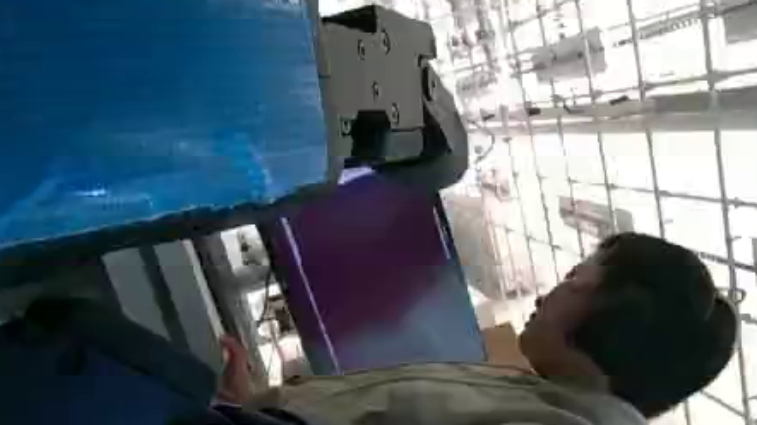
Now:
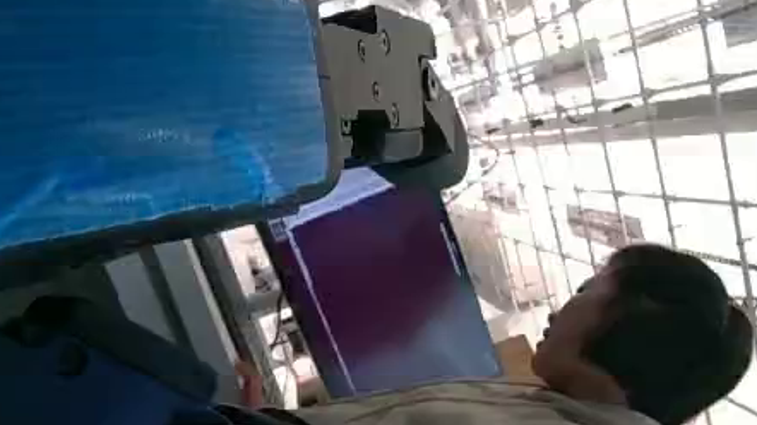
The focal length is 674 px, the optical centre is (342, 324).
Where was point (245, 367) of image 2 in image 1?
[231, 342]
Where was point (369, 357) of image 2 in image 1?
[355, 338]
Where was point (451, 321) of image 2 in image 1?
[438, 306]
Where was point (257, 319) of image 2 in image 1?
[244, 294]
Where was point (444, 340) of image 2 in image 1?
[431, 324]
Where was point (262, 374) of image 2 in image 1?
[248, 349]
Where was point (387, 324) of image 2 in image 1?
[375, 307]
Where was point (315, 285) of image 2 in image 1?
[305, 266]
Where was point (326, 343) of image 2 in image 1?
[313, 323]
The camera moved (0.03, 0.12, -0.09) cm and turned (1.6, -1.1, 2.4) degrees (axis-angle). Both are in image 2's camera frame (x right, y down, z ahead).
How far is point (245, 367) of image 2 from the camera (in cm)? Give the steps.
Same point in image 1: (231, 342)
Lens distortion: small
Without the rotation = (231, 342) rotated by (-1.6, 1.1, -2.4) degrees = (245, 365)
Shift in y = 365 - 367 = -2 px, too small to triangulate
Depth: about 120.1 cm
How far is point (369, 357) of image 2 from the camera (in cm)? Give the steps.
Same point in image 1: (355, 338)
Lens distortion: small
Without the rotation = (355, 338) rotated by (-1.6, 1.1, -2.4) degrees = (369, 356)
Shift in y = 356 - 357 = -1 px, too small to triangulate
Depth: about 131.7 cm
